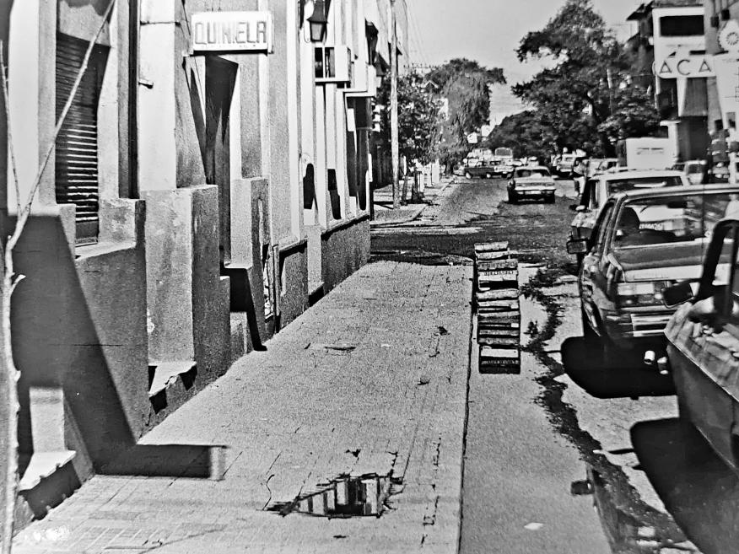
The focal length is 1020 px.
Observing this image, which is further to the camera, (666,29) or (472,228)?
(666,29)

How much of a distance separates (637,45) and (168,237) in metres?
50.8

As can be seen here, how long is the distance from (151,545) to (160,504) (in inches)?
25.7

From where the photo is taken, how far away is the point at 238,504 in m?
5.67

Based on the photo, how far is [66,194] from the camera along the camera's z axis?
7051 millimetres

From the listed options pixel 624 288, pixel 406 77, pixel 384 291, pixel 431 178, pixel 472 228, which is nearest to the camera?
pixel 624 288

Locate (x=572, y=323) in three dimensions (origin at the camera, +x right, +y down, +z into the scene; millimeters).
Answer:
(2625, 600, 13176)

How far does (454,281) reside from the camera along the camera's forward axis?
59.5 feet

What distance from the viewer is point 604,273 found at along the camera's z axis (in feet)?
31.6

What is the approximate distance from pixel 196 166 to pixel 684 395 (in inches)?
188

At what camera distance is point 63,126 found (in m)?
6.95

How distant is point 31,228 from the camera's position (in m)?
5.62

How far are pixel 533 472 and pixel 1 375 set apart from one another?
3358 mm

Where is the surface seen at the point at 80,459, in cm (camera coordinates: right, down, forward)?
(-172, 108, 603)

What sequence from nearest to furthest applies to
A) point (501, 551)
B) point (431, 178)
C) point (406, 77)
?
point (501, 551), point (406, 77), point (431, 178)

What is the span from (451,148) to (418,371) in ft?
141

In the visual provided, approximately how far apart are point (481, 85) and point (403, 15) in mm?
17140

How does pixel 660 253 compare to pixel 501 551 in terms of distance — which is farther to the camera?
pixel 660 253

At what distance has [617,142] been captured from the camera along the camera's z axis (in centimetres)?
5144

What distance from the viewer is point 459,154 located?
60.7 m

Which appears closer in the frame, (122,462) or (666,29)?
(122,462)

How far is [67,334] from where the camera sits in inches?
230

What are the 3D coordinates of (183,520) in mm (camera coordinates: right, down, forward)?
(-987, 1293, 5387)
